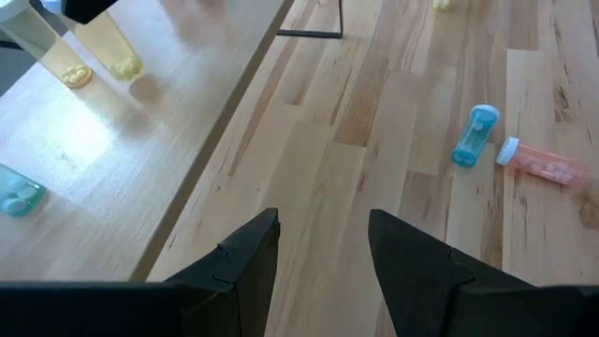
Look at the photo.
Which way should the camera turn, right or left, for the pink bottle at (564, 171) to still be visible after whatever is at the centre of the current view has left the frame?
right
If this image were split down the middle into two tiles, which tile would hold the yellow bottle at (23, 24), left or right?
left
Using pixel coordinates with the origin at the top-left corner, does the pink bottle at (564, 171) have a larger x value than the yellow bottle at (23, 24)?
yes
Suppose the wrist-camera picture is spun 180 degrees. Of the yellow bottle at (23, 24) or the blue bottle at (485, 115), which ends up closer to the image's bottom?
the yellow bottle
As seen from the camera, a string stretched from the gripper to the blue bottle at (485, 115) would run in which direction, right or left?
right
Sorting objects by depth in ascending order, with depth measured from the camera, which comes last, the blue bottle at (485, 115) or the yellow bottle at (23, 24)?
the blue bottle
